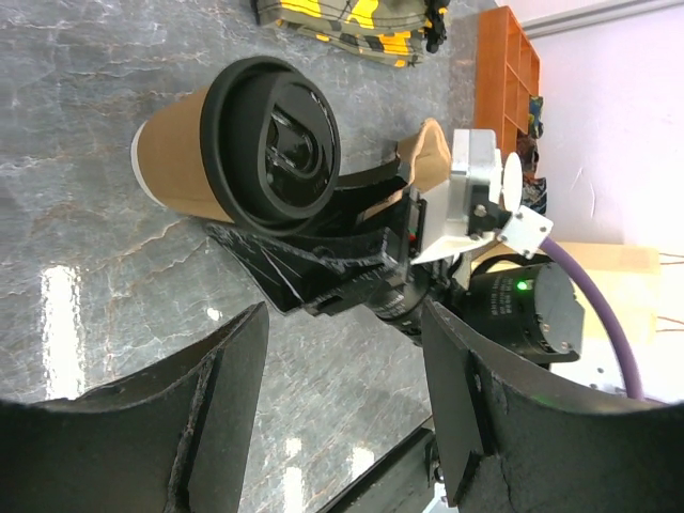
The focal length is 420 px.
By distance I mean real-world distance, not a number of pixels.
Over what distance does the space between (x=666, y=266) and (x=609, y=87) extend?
0.363 meters

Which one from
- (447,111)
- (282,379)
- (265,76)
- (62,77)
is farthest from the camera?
(447,111)

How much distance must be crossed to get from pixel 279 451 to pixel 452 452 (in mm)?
298

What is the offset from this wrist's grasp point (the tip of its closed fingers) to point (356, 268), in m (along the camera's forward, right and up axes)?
(0.092, 0.006, 0.012)

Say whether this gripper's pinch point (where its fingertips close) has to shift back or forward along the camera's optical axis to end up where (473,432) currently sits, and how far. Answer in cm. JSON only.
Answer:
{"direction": "back", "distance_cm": 6.2}

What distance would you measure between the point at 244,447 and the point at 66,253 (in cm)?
16.9

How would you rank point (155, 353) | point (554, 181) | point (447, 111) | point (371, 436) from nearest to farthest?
point (155, 353) → point (371, 436) → point (447, 111) → point (554, 181)

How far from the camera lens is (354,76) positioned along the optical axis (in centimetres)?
41.9

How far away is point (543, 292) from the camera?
0.814ft

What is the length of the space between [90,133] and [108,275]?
0.258ft

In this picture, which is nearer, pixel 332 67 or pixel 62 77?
pixel 62 77

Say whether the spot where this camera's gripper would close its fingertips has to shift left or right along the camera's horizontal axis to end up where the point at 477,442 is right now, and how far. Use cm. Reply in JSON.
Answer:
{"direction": "right", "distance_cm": 2.8}

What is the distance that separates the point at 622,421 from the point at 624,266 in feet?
2.305

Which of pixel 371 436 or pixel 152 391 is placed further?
pixel 371 436

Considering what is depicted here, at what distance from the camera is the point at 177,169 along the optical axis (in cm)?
20.4

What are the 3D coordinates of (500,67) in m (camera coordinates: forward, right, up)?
(0.680, 0.250, 0.311)

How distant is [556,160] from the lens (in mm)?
875

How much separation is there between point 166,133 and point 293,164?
65mm

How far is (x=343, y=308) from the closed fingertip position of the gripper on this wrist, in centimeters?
12.8

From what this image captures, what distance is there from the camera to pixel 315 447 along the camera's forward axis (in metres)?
0.406

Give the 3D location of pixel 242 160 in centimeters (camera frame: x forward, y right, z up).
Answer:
(18.1, -4.6, 4.2)

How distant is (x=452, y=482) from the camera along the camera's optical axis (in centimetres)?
10.5

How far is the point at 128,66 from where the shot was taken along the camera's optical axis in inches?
9.42

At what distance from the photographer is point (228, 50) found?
0.294m

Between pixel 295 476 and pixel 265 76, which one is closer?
pixel 265 76

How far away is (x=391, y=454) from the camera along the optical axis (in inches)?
21.36

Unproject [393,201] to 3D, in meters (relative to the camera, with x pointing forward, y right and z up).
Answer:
(0.290, 0.032, 0.039)
